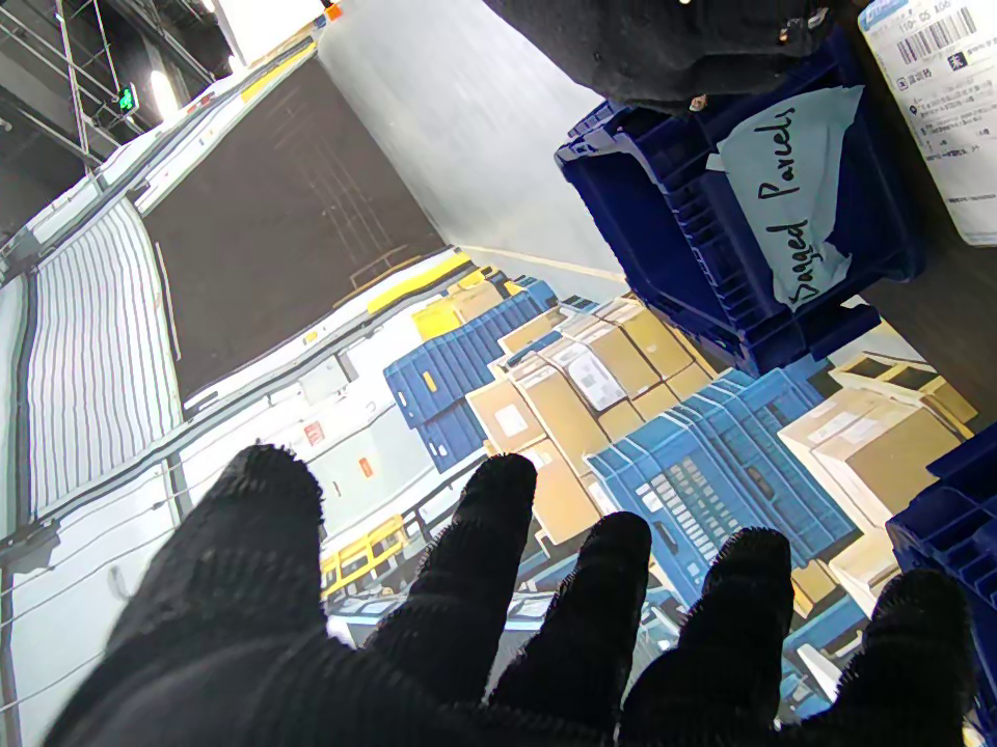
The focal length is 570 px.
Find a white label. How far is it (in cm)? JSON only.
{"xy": [945, 43], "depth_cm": 23.0}
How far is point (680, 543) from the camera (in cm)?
52.1
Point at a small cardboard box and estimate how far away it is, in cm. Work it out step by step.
Pixel: (512, 426)
Edge pixels: (483, 428), (526, 403)
Size in pixels = sqrt((526 - 483)^2 + (428 - 403)^2) = 50 px
True size: about 5.3 cm
Depth = focal length * true size / size in pixels = 570 * 5.3 / 50 = 60.4 cm
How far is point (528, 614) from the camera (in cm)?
50.8
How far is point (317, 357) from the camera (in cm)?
70.2
